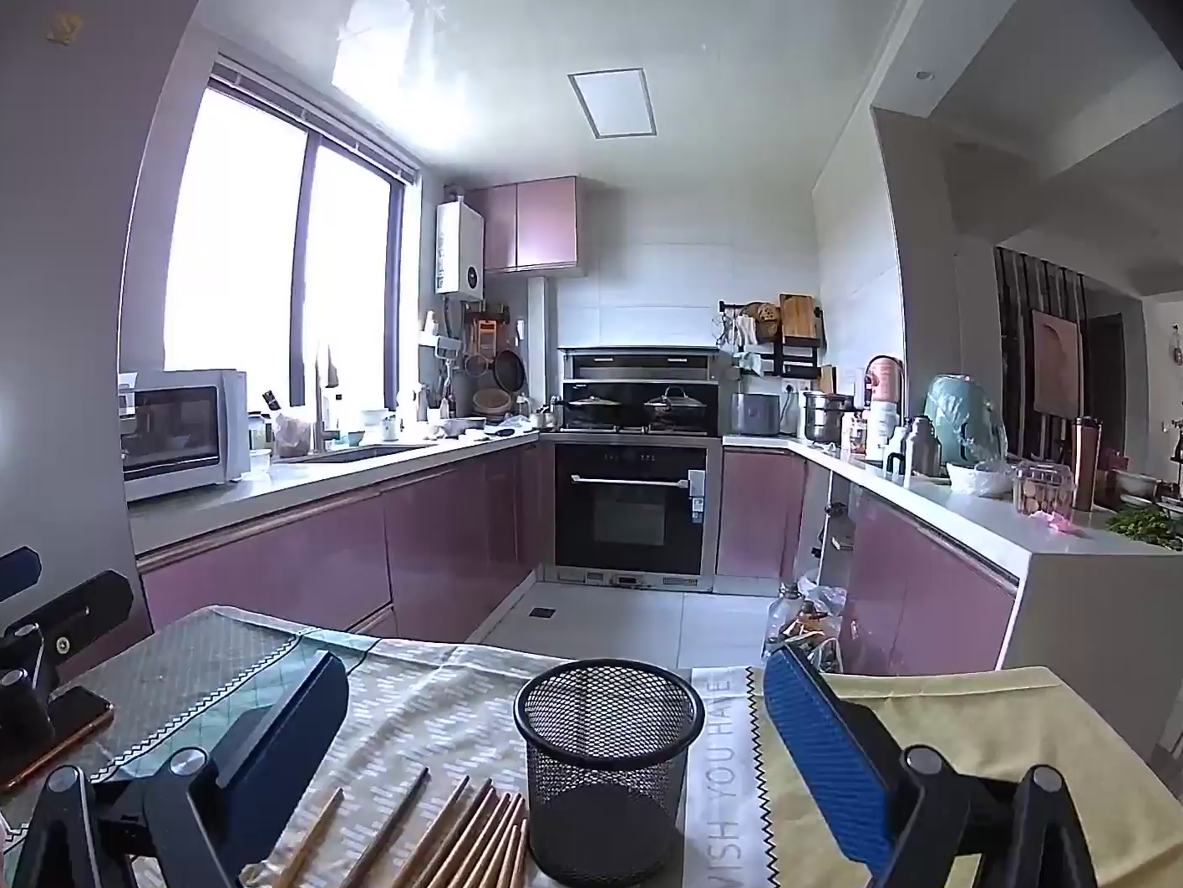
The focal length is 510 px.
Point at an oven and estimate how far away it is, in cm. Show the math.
Location: (634, 512)
Opposite edges: (556, 513), (706, 514)
Size in the image = √((706 - 556)² + (514 - 513)²) = 150 px
Real size ≈ 76.1 cm
Depth = focal length · real size / size in the image = 510 · 76.1 / 150 = 258.7 cm
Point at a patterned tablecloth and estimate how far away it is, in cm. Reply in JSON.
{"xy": [434, 704], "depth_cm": 38.7}
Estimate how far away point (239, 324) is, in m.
1.472
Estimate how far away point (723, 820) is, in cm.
25.5
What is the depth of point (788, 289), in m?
2.596
